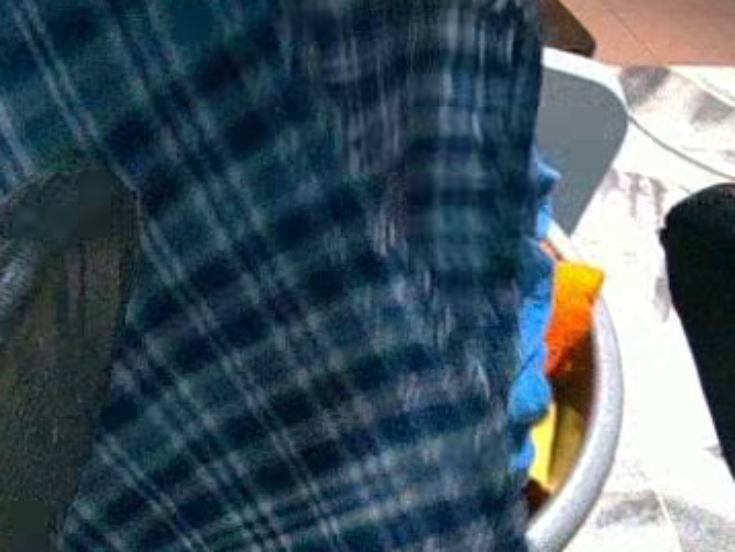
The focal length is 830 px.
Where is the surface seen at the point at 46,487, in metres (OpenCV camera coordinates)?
(-0.028, 0.019, 0.074)

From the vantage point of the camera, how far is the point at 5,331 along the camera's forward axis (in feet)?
0.213

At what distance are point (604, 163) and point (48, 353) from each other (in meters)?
0.523

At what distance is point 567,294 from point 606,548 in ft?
2.205

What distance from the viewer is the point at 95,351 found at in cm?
8.6

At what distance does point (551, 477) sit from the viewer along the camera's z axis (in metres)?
0.382

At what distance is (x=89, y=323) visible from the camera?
0.272ft

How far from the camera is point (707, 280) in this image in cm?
9.4

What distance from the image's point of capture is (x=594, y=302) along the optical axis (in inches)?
17.34

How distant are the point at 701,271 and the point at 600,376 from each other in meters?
0.324

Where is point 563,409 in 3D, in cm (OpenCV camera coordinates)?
(9.6, 6.5, 41.9)

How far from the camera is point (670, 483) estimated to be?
106.5cm

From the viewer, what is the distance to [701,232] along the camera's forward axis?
0.096 metres

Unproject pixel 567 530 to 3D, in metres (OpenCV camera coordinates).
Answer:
(0.082, 0.104, 0.354)

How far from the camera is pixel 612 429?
15.39 inches
